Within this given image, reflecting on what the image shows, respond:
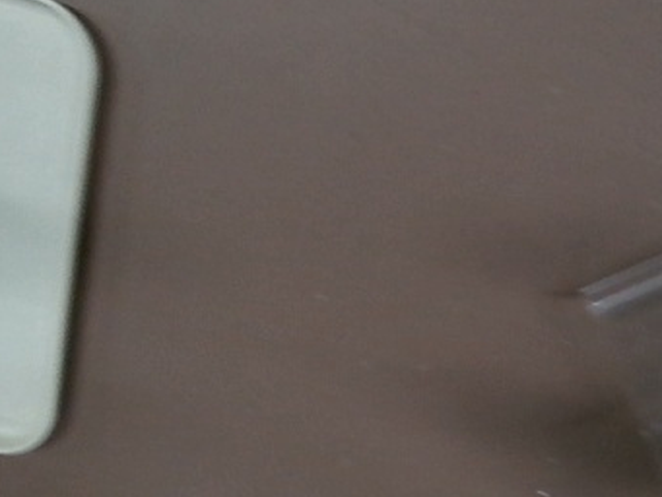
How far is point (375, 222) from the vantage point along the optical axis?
0.407 meters

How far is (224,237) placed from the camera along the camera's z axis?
0.427m

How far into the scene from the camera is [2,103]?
1.415 feet

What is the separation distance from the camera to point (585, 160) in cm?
37.6

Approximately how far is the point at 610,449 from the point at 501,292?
0.115m

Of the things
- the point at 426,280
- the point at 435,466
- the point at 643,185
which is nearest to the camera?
the point at 643,185

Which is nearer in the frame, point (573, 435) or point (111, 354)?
point (573, 435)

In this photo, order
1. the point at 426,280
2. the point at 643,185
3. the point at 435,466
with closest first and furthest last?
1. the point at 643,185
2. the point at 426,280
3. the point at 435,466

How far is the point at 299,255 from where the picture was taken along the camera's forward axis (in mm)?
420

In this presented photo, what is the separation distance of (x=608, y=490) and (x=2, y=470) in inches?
14.69

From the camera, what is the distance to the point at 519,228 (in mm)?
392

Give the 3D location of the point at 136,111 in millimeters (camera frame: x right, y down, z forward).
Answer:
(-101, -72, 419)

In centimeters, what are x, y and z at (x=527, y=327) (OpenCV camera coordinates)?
(10.9, 4.4, 40.4)

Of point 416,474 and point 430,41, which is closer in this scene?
point 430,41

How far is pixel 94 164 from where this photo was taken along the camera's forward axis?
43.1 cm

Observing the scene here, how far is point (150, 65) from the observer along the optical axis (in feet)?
1.350

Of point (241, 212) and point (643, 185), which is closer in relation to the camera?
point (643, 185)

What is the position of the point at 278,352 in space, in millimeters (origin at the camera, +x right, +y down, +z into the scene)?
(-29, 60, 437)

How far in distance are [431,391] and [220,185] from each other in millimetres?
164

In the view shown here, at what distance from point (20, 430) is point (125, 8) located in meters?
0.258

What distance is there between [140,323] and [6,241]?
86mm

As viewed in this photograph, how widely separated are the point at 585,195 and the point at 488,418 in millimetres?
139

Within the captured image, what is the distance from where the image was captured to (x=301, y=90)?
398 mm
